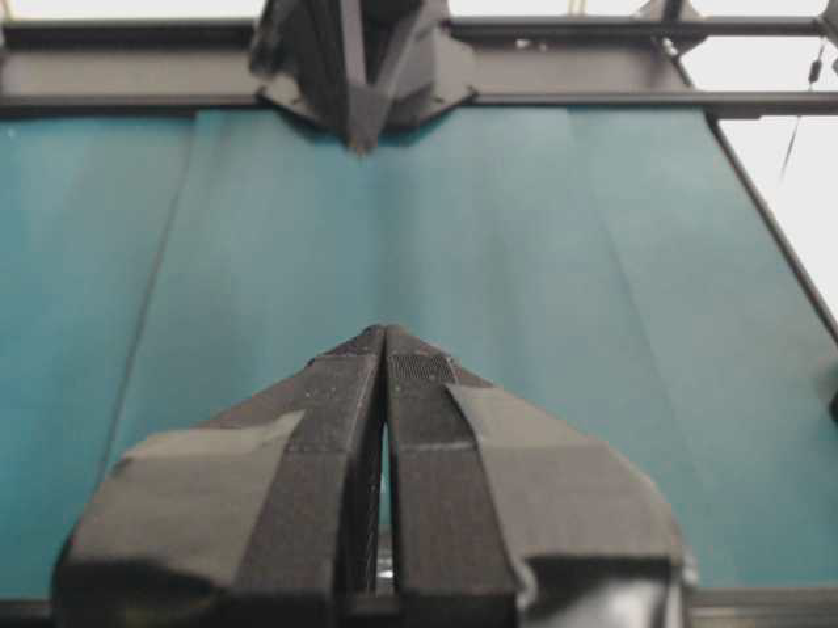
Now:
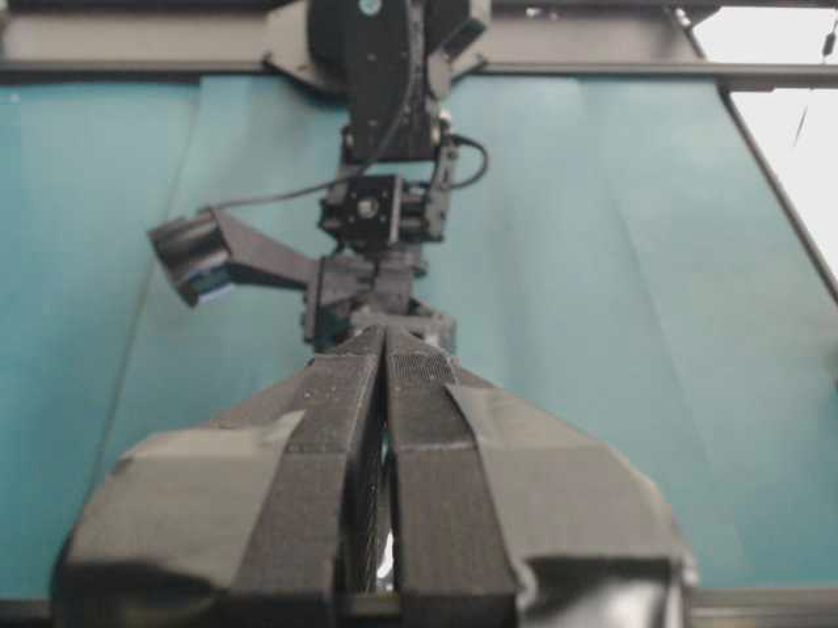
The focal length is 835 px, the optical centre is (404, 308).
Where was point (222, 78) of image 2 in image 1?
[217, 112]
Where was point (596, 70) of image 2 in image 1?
[585, 100]
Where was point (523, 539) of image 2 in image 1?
on the gripper
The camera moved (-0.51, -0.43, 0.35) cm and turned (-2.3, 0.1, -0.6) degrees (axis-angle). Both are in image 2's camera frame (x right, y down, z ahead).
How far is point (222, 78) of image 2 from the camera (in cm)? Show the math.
Same point in image 1: (217, 112)
Lens distortion: small
With the camera's turn undone = (217, 112) rotated by (2.3, -0.1, 0.6) degrees = (216, 74)
Shift in x = 216 - 222 = -6 px, too small to triangulate
Depth ~ 58.8 cm
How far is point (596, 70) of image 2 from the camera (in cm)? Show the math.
Same point in image 1: (585, 100)
Lens distortion: small
With the camera's turn undone = (585, 100) rotated by (2.3, -0.1, 0.6) degrees = (588, 66)
Shift in x = 588 - 596 = -8 px, too small to triangulate
Depth ~ 60.3 cm
